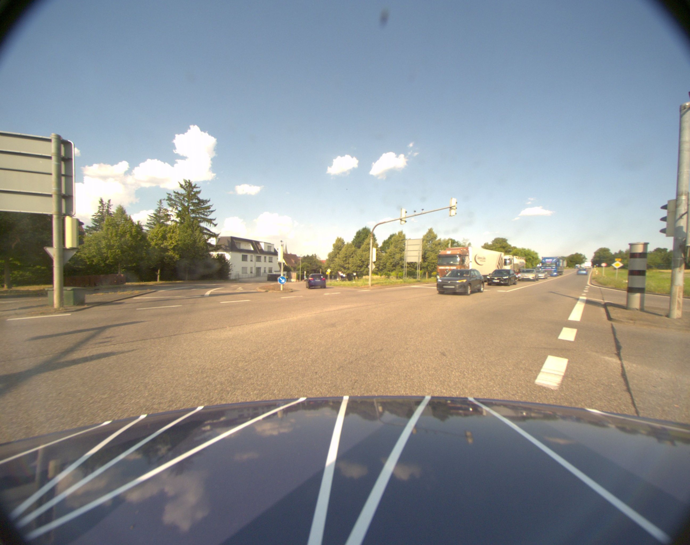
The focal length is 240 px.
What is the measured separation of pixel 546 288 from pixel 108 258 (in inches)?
1648

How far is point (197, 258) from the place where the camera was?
3672 centimetres

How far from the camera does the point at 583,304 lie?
11716 millimetres

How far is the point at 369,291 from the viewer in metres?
18.9

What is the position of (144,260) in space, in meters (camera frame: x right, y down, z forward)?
(-22.80, -1.70, 27.32)

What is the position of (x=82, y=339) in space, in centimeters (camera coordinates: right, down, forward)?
(-636, 156, 584)

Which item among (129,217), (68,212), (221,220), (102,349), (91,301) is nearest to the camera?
(102,349)

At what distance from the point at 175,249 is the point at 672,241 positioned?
41736mm

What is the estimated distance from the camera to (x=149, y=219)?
46.4 metres

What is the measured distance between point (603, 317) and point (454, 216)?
9.16 m

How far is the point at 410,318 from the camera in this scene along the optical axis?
28.1 feet

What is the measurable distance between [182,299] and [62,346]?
29.4ft

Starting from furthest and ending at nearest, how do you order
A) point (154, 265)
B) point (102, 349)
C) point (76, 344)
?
point (154, 265) → point (76, 344) → point (102, 349)

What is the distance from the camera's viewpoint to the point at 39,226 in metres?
16.2

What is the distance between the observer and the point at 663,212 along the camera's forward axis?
24.7 feet

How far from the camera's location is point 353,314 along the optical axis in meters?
9.08

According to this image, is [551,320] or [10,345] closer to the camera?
[10,345]

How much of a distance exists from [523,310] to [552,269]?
4999 cm

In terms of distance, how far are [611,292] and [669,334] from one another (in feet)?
54.1

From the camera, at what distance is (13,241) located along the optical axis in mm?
13786

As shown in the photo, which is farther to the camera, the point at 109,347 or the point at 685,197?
the point at 685,197

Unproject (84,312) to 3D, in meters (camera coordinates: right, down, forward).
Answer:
(-9.91, 1.41, 9.17)
